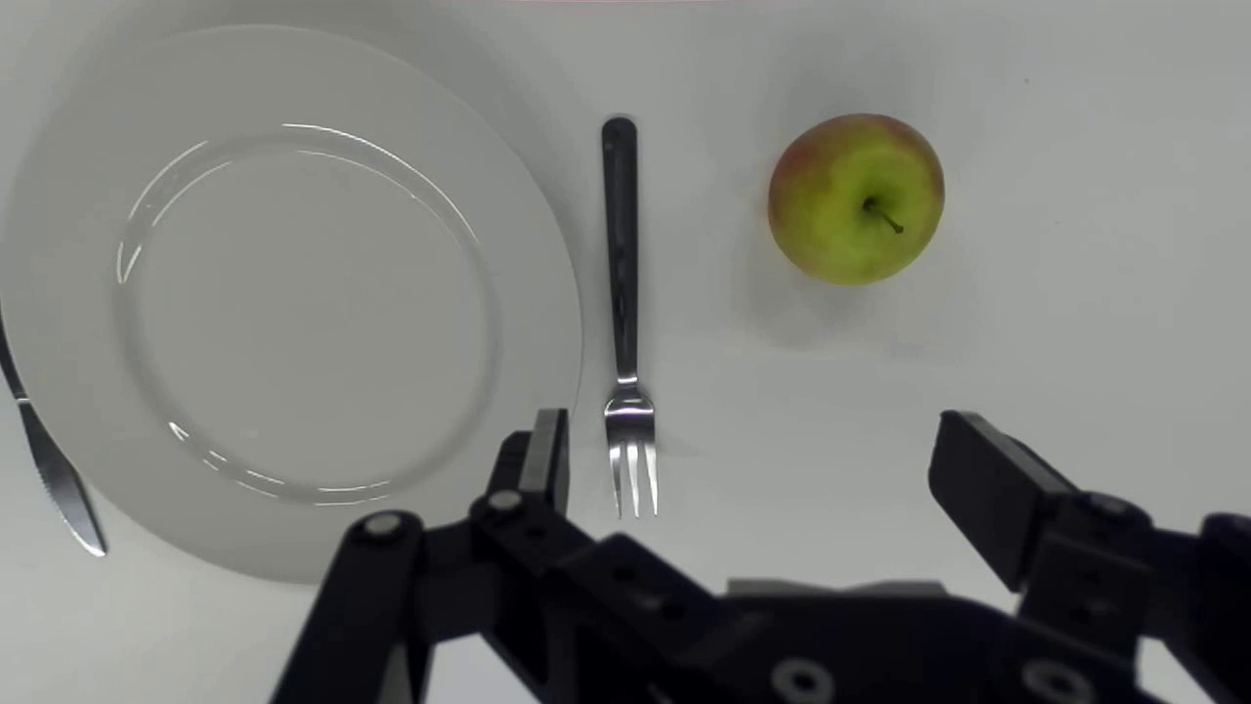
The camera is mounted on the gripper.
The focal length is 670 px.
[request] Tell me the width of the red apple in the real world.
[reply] approximately 7 centimeters
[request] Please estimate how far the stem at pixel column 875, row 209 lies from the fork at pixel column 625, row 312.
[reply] approximately 12 centimeters
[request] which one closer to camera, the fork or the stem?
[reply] the stem
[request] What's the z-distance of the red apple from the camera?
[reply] approximately 26 centimeters
